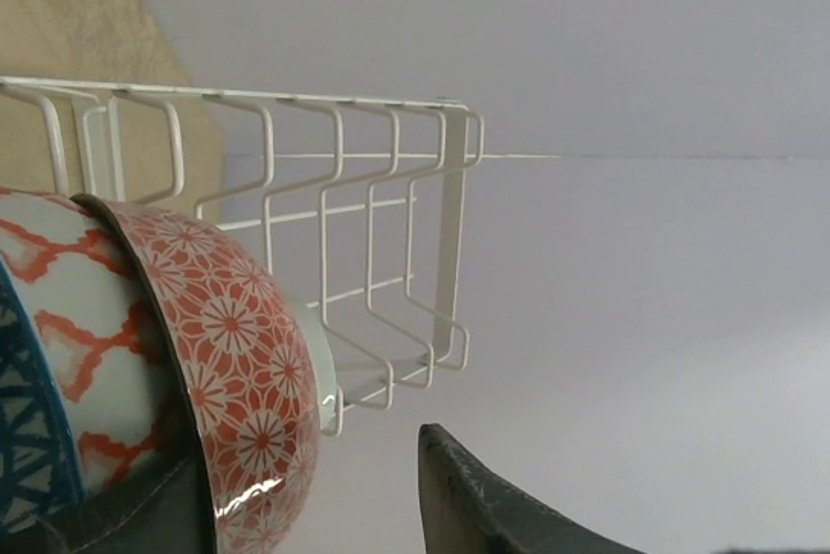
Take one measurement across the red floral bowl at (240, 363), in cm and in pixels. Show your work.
True size ≈ 8.2 cm
Opposite edges: (189, 219), (282, 537)
Size in pixels = √((282 − 189)² + (537 − 219)²) = 331 px
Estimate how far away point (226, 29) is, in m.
0.43
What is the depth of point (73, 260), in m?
0.12
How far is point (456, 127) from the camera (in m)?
0.34
